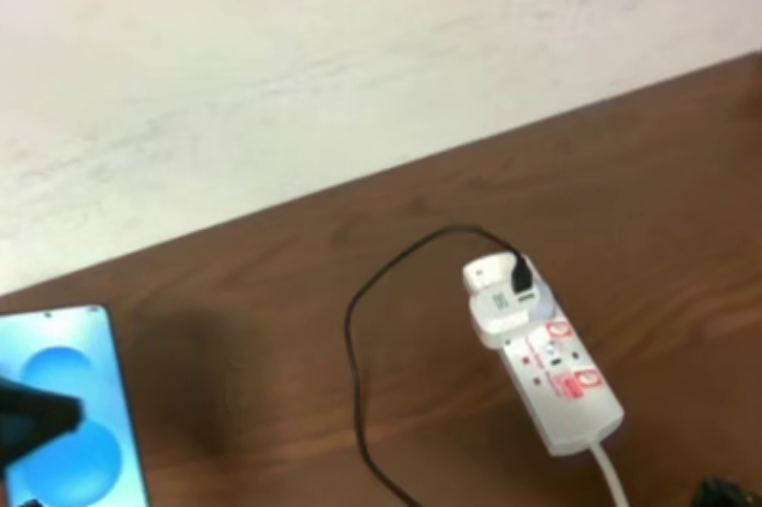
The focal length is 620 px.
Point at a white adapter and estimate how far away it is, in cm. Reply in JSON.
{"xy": [523, 328], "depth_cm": 53.2}
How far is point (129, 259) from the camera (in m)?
0.77
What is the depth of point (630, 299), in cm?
57.5
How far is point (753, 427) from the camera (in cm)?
47.5
